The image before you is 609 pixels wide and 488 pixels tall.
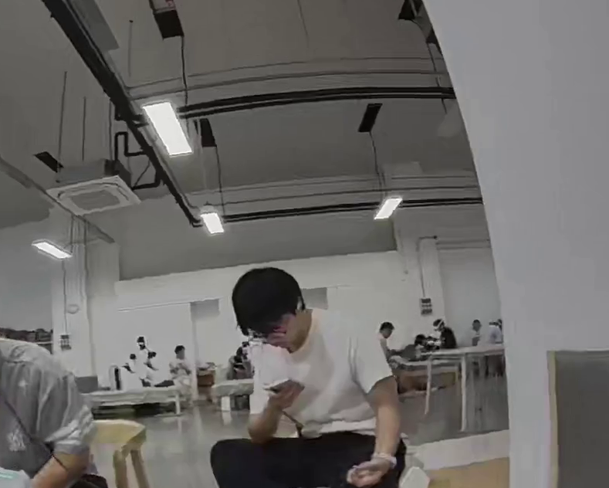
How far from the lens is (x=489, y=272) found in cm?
950.7

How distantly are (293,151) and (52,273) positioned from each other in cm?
595.8

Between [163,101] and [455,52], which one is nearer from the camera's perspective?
[455,52]

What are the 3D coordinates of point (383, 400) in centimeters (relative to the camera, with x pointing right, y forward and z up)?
(24.2, 123.4, -45.3)

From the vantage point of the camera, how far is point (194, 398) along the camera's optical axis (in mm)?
8120

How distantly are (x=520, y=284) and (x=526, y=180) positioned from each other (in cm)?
33.5

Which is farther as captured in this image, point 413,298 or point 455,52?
point 413,298

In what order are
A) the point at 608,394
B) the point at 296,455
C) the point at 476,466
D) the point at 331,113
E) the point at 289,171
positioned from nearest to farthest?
the point at 608,394 → the point at 296,455 → the point at 476,466 → the point at 331,113 → the point at 289,171

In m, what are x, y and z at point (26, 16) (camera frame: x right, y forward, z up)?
(-3.290, 4.439, 3.112)

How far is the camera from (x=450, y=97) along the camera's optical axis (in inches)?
199.66

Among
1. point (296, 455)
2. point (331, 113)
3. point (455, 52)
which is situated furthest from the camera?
point (331, 113)

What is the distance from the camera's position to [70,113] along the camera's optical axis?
666.1 centimetres

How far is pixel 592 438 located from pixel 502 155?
0.94 meters

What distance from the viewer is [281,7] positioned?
5.56 meters

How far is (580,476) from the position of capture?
0.80 m

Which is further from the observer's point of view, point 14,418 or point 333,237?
point 333,237

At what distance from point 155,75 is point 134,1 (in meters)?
1.63

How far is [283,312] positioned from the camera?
4.051 feet

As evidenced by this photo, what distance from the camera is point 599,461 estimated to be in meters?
0.75

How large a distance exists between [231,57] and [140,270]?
4.79 metres

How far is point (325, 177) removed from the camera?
10573 mm

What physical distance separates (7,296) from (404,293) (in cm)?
878.5

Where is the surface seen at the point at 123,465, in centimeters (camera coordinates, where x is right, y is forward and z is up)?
(-55.4, 113.8, -66.5)
